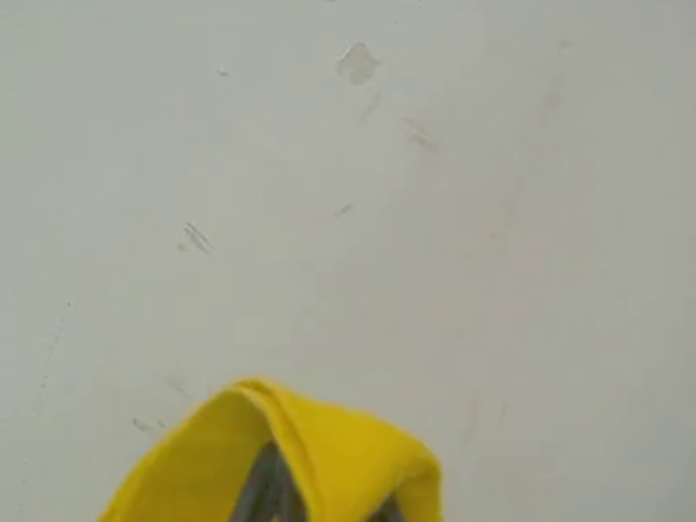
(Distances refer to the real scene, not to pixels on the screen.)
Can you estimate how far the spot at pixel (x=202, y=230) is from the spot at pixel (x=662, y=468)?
284 mm

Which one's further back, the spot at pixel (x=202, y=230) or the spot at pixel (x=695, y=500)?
The spot at pixel (x=695, y=500)

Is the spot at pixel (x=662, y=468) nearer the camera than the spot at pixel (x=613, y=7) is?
No

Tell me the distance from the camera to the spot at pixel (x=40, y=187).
343 mm

